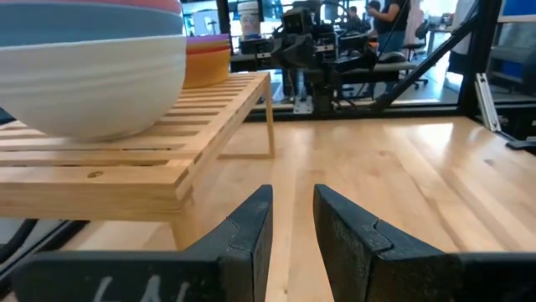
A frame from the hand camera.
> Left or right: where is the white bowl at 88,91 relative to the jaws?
Left.
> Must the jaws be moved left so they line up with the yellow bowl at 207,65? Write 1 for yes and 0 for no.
1
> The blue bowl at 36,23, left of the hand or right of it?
Left.
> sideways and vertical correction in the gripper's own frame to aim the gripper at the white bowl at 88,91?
Left: 0.122 m and up: 0.035 m.
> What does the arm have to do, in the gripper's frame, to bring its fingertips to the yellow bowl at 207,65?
Left: 0.101 m, up: 0.041 m and forward: 0.307 m.
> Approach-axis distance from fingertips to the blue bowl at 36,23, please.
About 0.060 m.
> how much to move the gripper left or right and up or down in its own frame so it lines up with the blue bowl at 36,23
Left: 0.134 m and up: 0.071 m.
